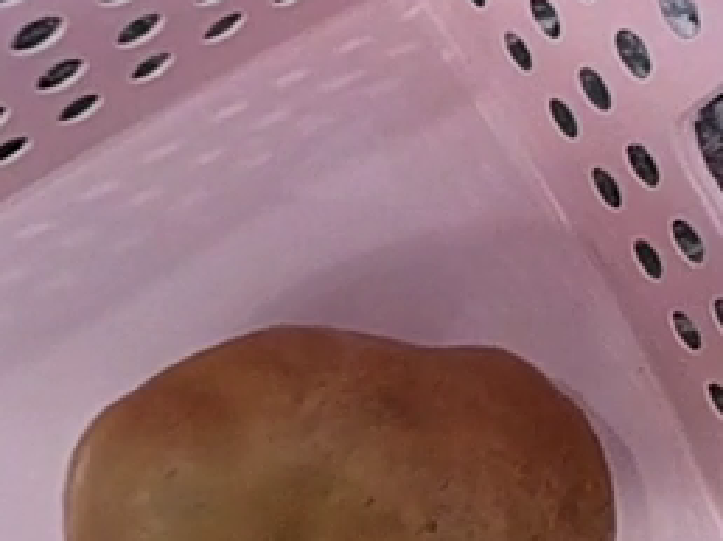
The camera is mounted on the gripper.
How far is it from pixel column 12, row 458 over to pixel column 522, row 183?
(A) 2.2 inches (B) 4.5 inches
(B)

From where this photo was taken, how far away is pixel column 200, row 295?
(A) 2.3 inches (B) 4.0 inches (C) 1.3 inches (D) 7.1 inches
(D)

how far away is pixel column 396, row 388 from pixel column 486, row 405
0.6 inches.

